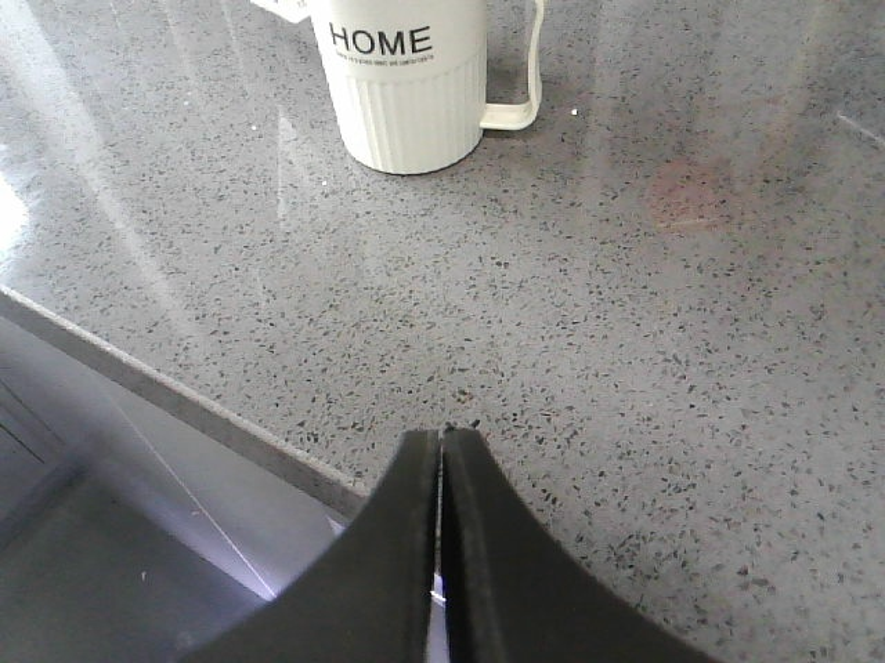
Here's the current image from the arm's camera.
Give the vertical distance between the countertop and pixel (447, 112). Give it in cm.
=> 3.3
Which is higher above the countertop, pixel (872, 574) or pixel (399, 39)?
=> pixel (399, 39)
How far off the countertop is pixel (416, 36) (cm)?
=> 7.6
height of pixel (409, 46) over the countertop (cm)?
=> 7.2
